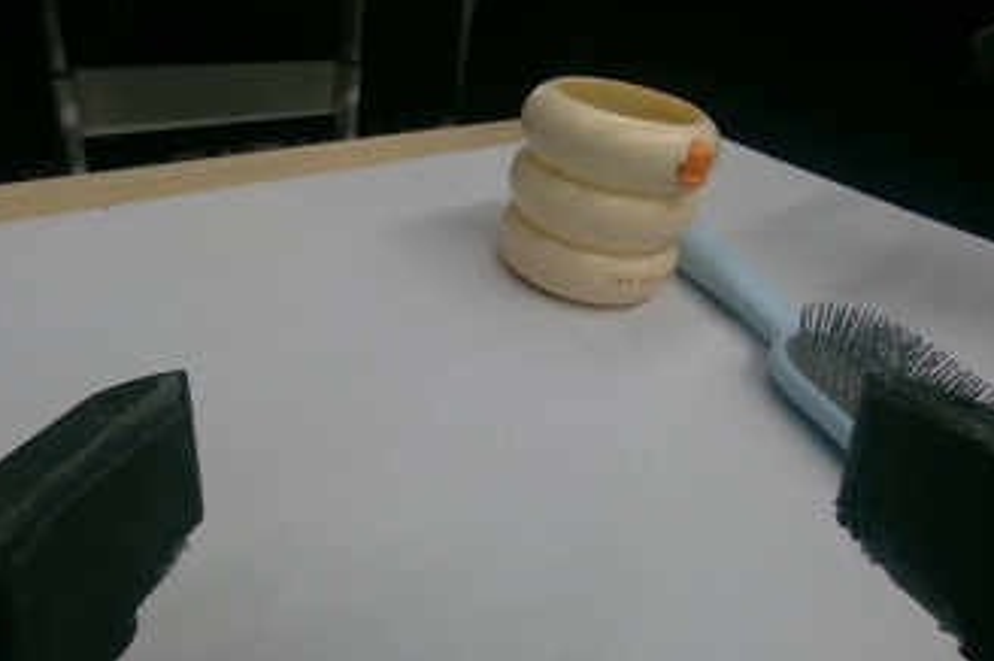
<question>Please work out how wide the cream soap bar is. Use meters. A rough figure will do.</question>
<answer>No cream soap bar in this image.</answer>
<question>Find the holder. Give the pixel, then the depth in meters.</question>
<answer><607, 195>, 0.32 metres</answer>
